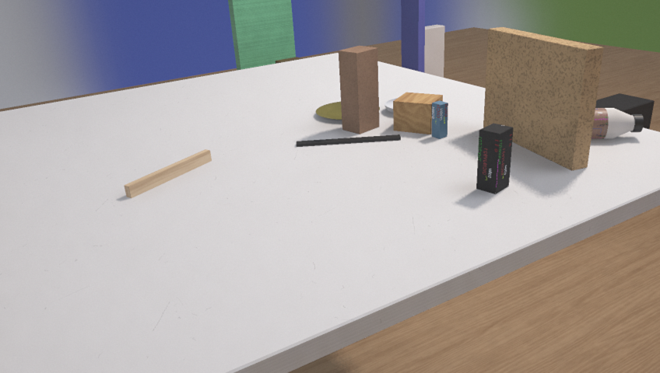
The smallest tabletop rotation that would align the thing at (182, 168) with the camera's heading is 36 degrees.
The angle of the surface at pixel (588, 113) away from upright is 0 degrees.
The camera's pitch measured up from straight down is 66 degrees.
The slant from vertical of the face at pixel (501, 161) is 0 degrees.
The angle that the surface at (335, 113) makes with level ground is 0 degrees.
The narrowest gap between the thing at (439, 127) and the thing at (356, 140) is 5.7 centimetres.
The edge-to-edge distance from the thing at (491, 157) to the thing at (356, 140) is 22.5 centimetres.
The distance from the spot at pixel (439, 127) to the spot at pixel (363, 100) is 14.8 centimetres.
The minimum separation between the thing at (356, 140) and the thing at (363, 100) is 3.0 centimetres.
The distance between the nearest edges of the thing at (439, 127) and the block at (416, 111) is 0.9 centimetres.
